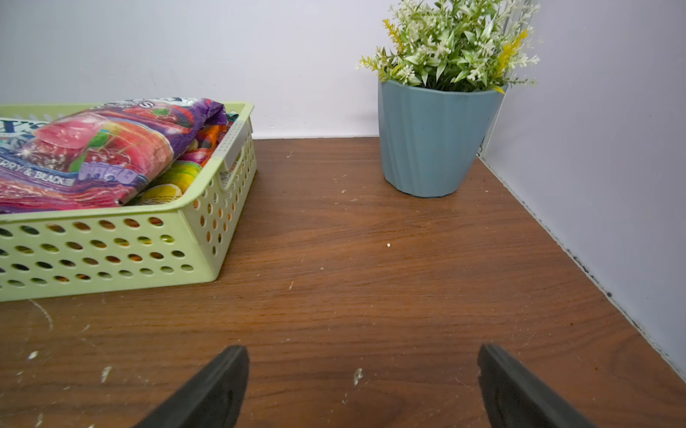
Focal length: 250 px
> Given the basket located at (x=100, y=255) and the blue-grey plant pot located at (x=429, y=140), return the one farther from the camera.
The blue-grey plant pot.
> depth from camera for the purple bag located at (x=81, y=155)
18.3 centimetres.
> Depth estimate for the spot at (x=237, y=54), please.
39.9 centimetres.
